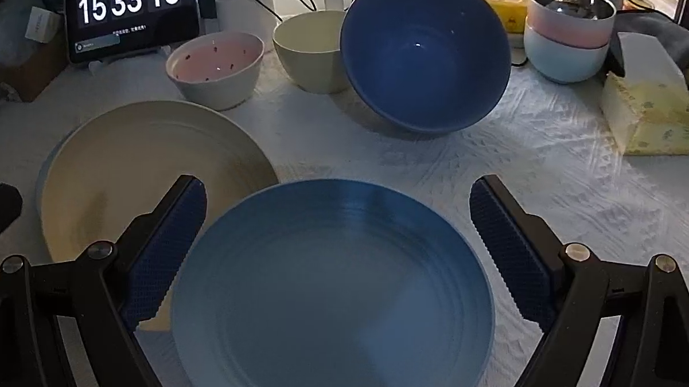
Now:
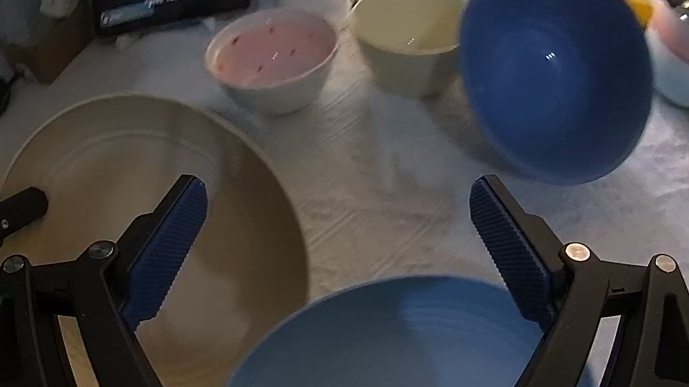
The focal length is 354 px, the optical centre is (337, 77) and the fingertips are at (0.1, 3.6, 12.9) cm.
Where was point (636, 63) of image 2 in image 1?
[497, 45]
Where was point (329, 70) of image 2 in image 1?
[257, 74]
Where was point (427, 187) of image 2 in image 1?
[333, 150]
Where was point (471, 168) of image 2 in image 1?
[368, 136]
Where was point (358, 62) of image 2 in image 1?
[281, 71]
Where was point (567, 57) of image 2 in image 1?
[440, 49]
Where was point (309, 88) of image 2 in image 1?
[243, 87]
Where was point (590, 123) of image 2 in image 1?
[462, 95]
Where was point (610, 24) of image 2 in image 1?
[472, 19]
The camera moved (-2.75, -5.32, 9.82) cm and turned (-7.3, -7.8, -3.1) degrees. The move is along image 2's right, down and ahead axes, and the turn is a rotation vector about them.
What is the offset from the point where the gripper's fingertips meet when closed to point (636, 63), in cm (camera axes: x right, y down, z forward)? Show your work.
In image 1: (497, 45)
Lens distortion: too large to triangulate
Depth by eye ≈ 20.5 cm
Right of the camera ≈ 23.7 cm
Down from the camera ≈ -1.1 cm
Offset = (right, down, depth) − fingertips = (23.7, -1.1, 20.5) − (0.1, 3.6, 12.9) = (23.6, -4.7, 7.6) cm
If I closed now, would that point be between the fingertips? no
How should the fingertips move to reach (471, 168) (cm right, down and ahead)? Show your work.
In image 1: (368, 136)
Lens distortion: too large to triangulate
Depth by eye ≈ 25.2 cm
Right of the camera ≈ 10.4 cm
Down from the camera ≈ 7.0 cm
Offset = (right, down, depth) − fingertips = (10.4, 7.0, 25.2) − (0.1, 3.6, 12.9) = (10.3, 3.4, 12.3) cm
If I closed now, would that point be between the fingertips? no
